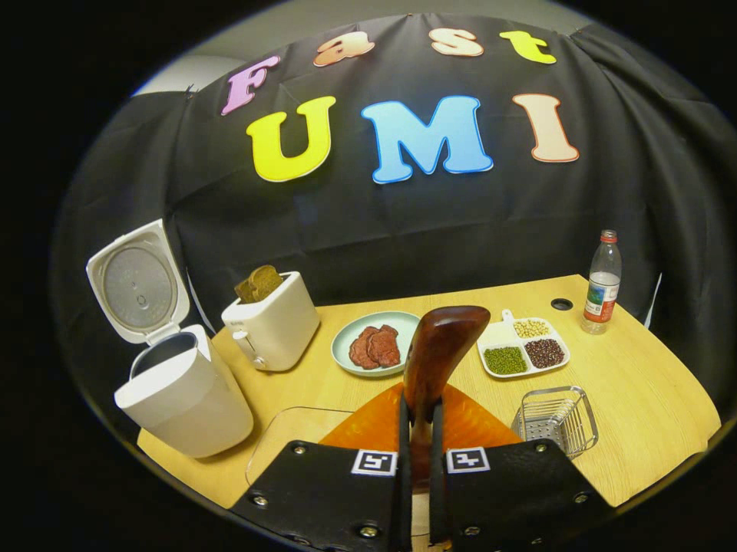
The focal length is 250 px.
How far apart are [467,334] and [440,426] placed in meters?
0.048

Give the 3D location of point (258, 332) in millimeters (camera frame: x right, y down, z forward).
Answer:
(-208, 114, 416)

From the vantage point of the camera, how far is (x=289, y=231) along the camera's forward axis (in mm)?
758

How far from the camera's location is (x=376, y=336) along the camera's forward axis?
1.570 feet

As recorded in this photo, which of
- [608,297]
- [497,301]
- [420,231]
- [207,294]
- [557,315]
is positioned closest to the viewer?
[608,297]

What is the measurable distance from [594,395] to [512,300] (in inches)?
13.23

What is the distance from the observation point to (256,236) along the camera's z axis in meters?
0.785

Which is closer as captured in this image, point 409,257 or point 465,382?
point 465,382

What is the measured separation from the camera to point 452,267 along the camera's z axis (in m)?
0.692

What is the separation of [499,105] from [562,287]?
630 mm

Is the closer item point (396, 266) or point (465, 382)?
point (465, 382)

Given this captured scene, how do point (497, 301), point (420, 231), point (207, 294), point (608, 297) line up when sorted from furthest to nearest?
point (207, 294) → point (420, 231) → point (497, 301) → point (608, 297)

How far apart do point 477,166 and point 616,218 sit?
47.6cm

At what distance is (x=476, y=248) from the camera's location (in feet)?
2.151

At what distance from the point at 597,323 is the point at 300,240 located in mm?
809

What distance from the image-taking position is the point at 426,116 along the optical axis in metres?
0.552

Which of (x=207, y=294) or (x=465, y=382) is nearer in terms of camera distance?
(x=465, y=382)

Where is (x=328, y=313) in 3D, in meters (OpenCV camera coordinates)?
(-0.115, 0.116, 0.682)

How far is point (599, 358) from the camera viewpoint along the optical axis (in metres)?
0.248

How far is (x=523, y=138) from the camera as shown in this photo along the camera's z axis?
1.638 feet

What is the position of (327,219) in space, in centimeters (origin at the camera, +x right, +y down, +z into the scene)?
(-12.7, -19.0, 72.1)

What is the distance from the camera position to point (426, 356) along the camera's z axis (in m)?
0.086

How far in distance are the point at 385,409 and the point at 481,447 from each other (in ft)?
0.170
